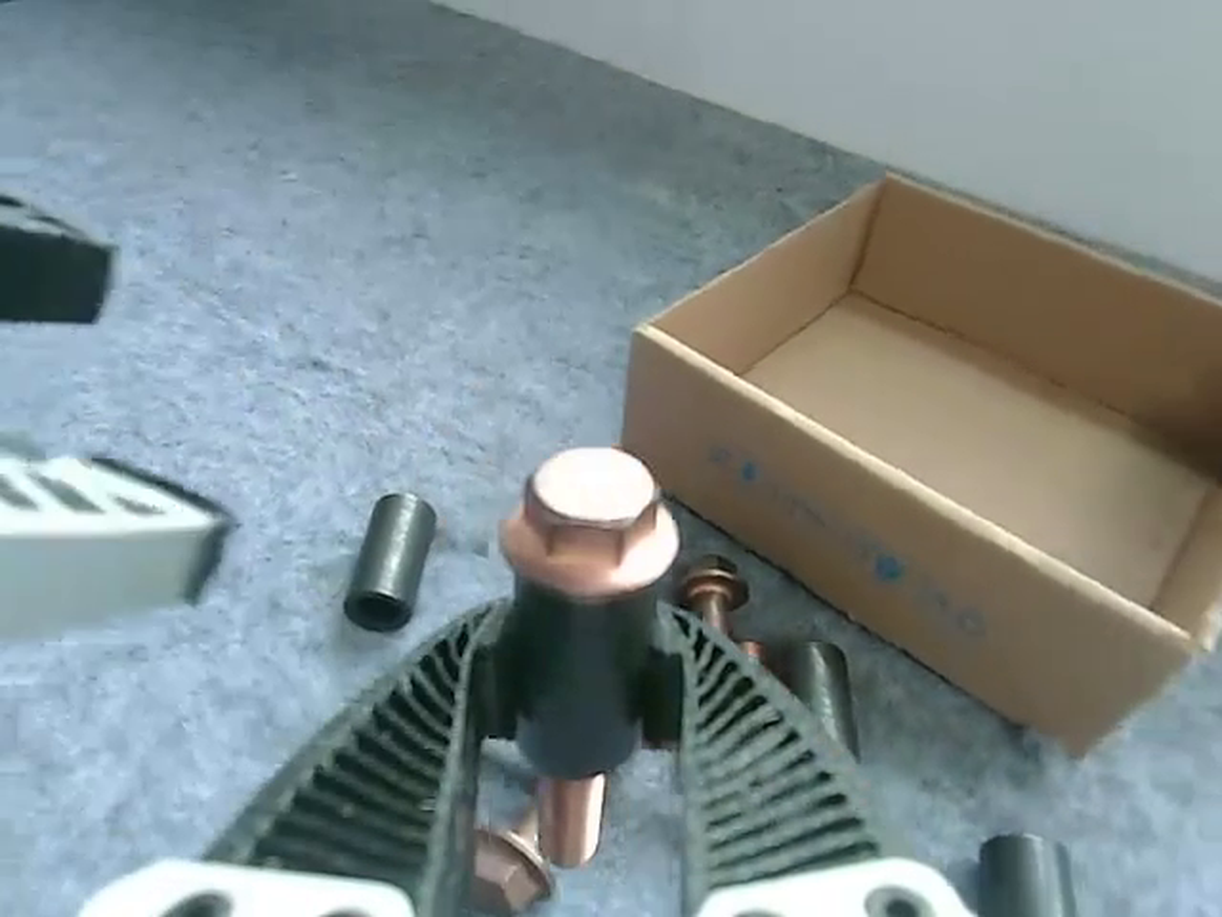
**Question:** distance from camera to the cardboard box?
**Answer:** I'd estimate 29.1 centimeters.

